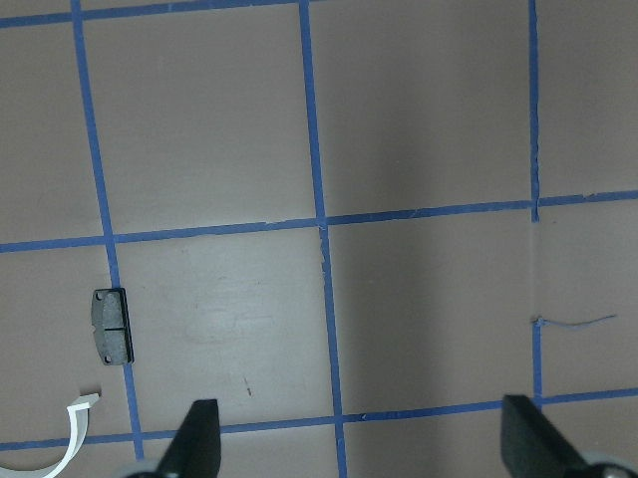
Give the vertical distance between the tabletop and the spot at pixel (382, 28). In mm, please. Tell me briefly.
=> Relative to the tabletop, the height of the spot at pixel (382, 28) is 0 millimetres.
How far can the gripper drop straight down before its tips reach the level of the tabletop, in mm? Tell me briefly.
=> The fingertips are 368 millimetres off the tabletop.
